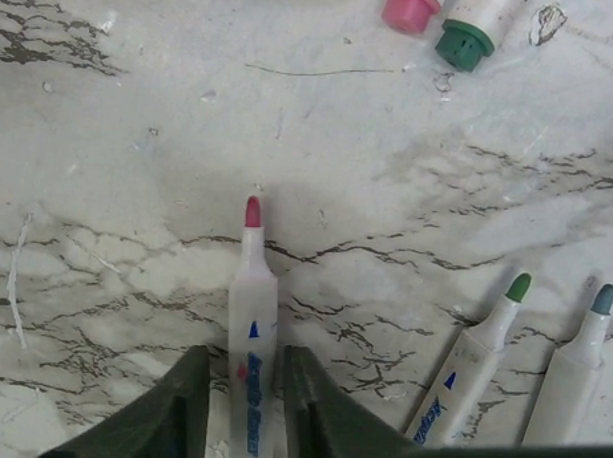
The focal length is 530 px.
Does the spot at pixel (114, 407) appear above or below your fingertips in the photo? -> The spot at pixel (114, 407) appears below the fingertips in the photo.
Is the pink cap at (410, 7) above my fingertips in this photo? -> Yes.
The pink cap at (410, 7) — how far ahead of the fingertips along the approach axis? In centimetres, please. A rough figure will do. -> Around 4 cm forward.
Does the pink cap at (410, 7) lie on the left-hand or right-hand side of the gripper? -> Right, no doubt.
